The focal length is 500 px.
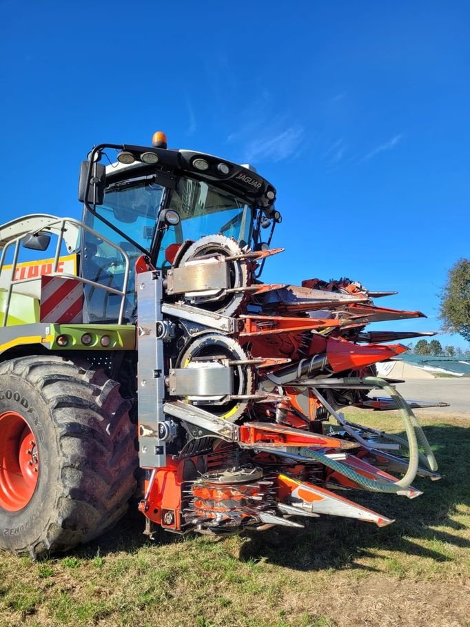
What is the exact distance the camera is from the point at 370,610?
107 inches

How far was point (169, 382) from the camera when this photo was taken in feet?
11.1

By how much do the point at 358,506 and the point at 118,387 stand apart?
5.85 feet

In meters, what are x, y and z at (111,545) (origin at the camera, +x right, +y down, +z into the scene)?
(-0.87, 1.63, 3.50)

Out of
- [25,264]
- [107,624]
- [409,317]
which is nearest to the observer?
[107,624]

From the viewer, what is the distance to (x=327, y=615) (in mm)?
2658

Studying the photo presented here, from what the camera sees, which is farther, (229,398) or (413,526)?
(413,526)

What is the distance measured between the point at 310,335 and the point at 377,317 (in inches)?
26.1

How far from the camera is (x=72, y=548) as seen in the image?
3.27 m

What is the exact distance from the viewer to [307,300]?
348cm

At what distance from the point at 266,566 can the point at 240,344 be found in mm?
1450

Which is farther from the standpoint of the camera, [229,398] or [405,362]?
[405,362]

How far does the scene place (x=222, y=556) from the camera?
3.34 metres

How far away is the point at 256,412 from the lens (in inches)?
137

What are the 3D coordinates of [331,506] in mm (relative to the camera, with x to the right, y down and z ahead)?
(616, 1225, 3160)

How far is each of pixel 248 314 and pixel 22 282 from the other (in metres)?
2.20

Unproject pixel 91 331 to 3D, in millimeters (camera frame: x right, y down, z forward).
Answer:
(-1022, 125, 3535)

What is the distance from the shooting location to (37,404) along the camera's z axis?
11.0ft

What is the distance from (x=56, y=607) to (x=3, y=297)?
2897 millimetres

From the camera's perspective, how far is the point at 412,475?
3137mm

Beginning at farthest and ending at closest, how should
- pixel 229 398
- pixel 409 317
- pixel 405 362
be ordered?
pixel 405 362 > pixel 409 317 > pixel 229 398

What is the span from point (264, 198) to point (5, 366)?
2971 millimetres

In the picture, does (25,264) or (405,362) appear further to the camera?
(405,362)
